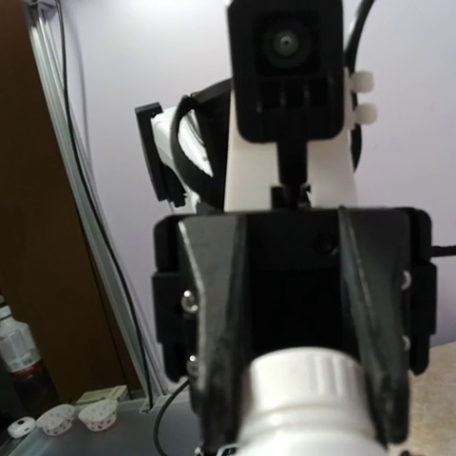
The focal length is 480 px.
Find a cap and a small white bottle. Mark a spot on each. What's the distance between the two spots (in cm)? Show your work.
Cap: pixel (1, 313), depth: about 84.6 cm
Small white bottle: pixel (305, 403), depth: about 8.4 cm
Offset in the image plane: about 56.1 cm
Depth offset = 84.6 - 8.4 = 76.2 cm
Straight-line distance = sqrt(offset in the image plane^2 + depth offset^2) = sqrt(56.1^2 + 76.2^2) = 94.6 cm
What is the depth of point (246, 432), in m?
0.085
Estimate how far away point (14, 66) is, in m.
1.186
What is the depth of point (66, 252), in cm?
131.9
